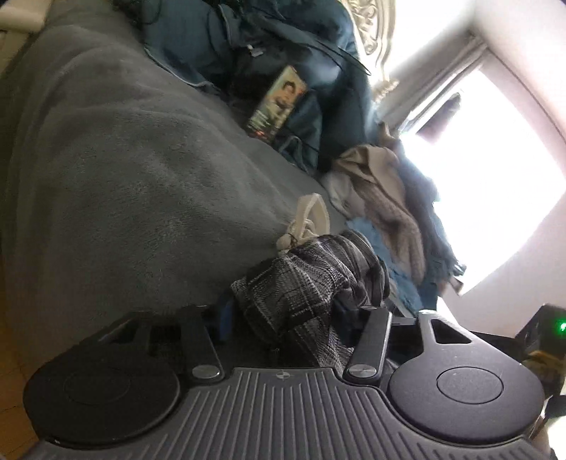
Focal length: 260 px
Query: Tell me the distance between the camera and point (132, 196).
Result: About 13.2 cm
Query: What's the distance to point (343, 191) from the camera position?
Result: About 57.6 cm
Query: How far is the grey blanket at pixel (117, 170) from me, looking through this camera? (Use 'NOT_FOUND' if it's out of view.)
Result: About 13.4 cm
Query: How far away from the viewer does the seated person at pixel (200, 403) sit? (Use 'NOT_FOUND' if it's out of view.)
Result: NOT_FOUND
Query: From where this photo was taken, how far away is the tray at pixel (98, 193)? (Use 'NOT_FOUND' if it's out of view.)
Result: NOT_FOUND
